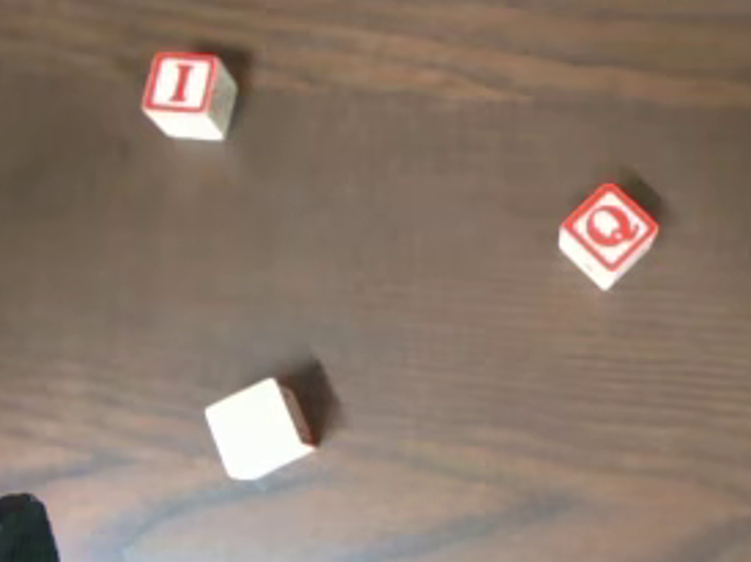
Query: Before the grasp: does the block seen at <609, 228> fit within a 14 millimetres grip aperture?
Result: No
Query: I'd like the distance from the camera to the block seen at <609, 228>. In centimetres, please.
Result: 37.3 centimetres
